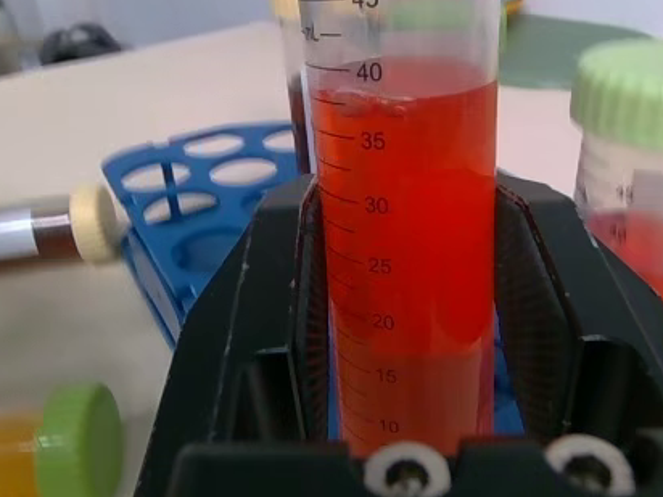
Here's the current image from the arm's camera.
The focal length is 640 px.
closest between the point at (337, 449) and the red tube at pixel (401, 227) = point at (337, 449)
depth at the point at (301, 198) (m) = 0.091
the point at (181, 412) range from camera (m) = 0.064
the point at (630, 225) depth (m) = 0.114
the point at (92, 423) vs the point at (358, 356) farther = point at (92, 423)
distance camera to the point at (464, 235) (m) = 0.090
